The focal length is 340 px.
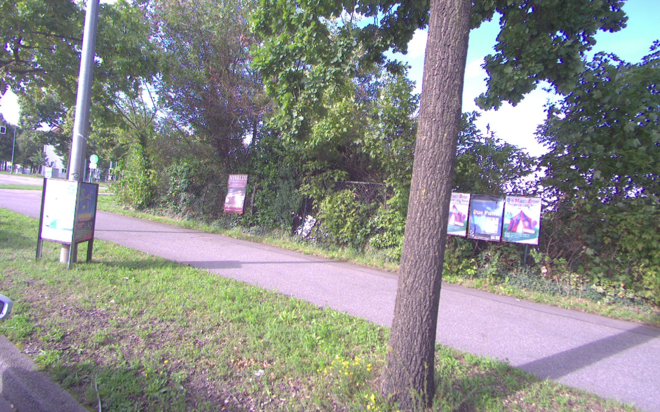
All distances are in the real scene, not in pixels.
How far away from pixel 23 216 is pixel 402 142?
10.7 meters

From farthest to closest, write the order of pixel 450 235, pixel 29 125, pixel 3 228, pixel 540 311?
1. pixel 29 125
2. pixel 3 228
3. pixel 540 311
4. pixel 450 235

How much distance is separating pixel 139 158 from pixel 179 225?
3.40 m

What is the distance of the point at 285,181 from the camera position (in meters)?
9.85

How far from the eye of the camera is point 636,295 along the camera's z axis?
18.6 feet

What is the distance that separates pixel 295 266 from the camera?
688 centimetres

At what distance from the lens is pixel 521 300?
5827 mm

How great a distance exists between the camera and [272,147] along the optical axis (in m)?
10.2

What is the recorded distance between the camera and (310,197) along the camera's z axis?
31.3 ft

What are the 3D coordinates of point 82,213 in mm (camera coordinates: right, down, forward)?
(-3734, -25, 5090)

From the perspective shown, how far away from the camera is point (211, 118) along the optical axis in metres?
11.3

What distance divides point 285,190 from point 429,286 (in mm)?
4883

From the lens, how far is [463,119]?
2141mm

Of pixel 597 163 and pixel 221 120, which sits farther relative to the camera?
pixel 221 120

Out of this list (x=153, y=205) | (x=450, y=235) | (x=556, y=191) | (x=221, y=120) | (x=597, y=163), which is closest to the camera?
(x=450, y=235)

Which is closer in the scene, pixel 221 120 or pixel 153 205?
pixel 221 120

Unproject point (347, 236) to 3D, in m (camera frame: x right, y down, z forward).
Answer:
(0.39, 0.50, 8.19)

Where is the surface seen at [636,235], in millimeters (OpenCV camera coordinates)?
(5192, 331, 5781)

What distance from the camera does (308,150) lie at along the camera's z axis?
8985mm

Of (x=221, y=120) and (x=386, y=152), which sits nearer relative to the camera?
(x=386, y=152)

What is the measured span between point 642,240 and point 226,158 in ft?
36.3

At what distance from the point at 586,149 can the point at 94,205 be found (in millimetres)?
8664

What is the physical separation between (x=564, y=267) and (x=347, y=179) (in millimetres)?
4882
